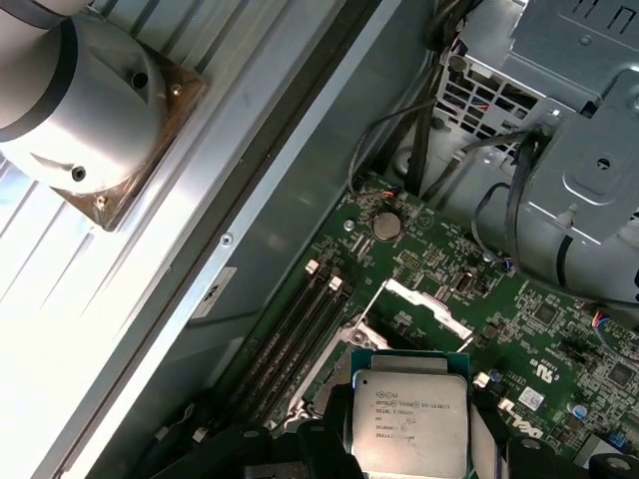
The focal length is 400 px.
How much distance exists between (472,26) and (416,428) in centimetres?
20.5

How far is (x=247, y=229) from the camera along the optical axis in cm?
15.3

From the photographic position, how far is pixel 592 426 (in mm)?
256

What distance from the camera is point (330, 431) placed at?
10.8 cm

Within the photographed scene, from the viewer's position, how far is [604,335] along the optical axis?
0.849 feet

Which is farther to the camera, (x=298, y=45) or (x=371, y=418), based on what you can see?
(x=298, y=45)

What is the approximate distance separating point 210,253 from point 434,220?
7.25 inches

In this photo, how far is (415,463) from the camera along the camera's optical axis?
0.473ft

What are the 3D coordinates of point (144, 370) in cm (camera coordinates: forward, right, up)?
(15.3, -6.8, -4.8)

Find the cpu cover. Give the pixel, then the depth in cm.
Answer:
(428, 302), 27.9 cm

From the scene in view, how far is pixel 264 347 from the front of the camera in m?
0.296

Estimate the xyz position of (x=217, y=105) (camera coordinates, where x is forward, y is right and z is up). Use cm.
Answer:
(33.6, -8.5, 12.1)

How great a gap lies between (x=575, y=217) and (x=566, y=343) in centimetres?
11.2

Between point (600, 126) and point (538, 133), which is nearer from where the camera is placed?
point (600, 126)

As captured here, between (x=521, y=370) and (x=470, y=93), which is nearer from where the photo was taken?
(x=470, y=93)

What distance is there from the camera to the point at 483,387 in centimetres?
26.6

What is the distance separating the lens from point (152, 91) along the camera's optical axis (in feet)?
1.049
